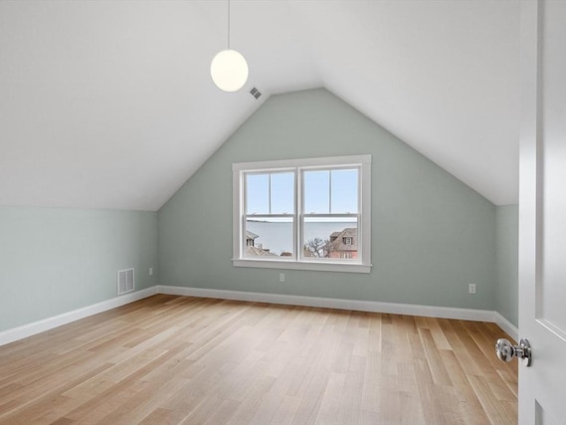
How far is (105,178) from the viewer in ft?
13.3

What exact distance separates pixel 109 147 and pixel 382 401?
3613mm

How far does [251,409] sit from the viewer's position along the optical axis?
2.21 metres

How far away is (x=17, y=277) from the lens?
11.2ft

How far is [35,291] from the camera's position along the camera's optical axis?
3591 millimetres

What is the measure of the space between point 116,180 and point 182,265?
182 cm

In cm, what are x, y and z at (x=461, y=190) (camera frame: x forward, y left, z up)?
(426, -224, 28)

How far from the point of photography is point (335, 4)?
2430 mm

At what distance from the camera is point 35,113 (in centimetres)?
271

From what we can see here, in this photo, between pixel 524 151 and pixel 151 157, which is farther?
pixel 151 157

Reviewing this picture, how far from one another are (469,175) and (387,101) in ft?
4.25

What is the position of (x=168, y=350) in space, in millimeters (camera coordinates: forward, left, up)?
(3157, 1109, -1337)

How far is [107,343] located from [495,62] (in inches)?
155

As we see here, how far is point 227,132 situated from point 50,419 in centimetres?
400

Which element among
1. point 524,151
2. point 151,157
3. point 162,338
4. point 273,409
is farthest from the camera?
point 151,157

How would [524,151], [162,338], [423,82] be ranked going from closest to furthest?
[524,151] → [423,82] → [162,338]

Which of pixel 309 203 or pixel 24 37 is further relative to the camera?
pixel 309 203

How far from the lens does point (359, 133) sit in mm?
4618

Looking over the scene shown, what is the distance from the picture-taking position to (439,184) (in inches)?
170

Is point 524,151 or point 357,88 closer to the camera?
point 524,151

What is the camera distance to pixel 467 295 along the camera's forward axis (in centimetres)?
423

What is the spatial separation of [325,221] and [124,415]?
341 centimetres

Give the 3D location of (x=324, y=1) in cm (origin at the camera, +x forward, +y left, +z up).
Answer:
(248, -31, 157)
